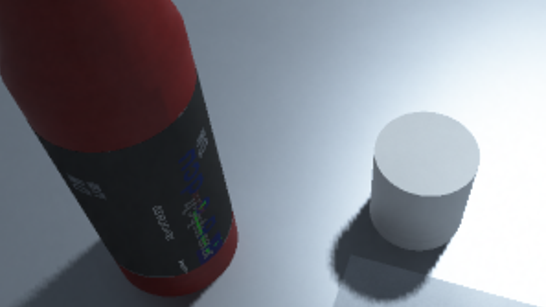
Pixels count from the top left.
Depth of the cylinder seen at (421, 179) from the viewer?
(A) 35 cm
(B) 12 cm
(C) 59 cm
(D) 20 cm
D
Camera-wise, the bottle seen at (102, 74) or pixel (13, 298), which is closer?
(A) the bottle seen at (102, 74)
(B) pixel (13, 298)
A
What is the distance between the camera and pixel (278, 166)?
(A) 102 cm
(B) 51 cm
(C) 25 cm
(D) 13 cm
C
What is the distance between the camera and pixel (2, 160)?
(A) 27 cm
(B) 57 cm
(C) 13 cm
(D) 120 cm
A
